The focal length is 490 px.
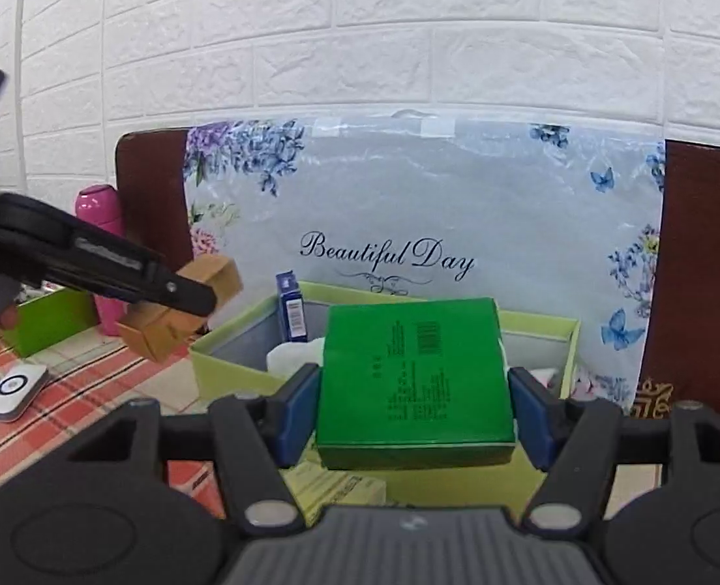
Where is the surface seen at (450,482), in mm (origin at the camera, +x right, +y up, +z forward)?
(57, -125, 296)

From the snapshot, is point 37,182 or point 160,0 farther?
point 37,182

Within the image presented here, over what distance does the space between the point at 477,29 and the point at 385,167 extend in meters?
0.148

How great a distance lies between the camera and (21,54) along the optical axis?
69.3 cm

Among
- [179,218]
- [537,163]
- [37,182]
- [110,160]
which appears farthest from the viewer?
[37,182]

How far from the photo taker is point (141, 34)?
0.530 meters

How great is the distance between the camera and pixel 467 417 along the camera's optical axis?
0.122m

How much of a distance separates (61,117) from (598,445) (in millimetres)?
867

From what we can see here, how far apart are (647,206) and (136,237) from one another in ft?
2.000

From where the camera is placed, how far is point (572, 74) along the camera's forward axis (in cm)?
33.8

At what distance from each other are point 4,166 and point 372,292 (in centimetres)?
91.2

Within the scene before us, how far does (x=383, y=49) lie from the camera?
0.403 meters

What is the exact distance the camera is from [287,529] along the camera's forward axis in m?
0.058

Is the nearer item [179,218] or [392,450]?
[392,450]

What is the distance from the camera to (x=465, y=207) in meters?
0.395

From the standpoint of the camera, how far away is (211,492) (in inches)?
13.45

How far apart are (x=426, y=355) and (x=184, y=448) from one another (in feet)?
0.242

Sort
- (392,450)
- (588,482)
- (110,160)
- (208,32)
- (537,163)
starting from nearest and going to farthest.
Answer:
(588,482) < (392,450) < (537,163) < (208,32) < (110,160)

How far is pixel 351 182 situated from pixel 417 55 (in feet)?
0.429

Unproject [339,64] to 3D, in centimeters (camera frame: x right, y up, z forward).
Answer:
(-2.4, 21.7, 42.8)

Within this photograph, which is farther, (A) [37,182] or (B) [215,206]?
(A) [37,182]

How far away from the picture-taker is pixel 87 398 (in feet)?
1.487

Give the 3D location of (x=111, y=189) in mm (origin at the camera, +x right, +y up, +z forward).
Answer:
(-327, 127, 565)
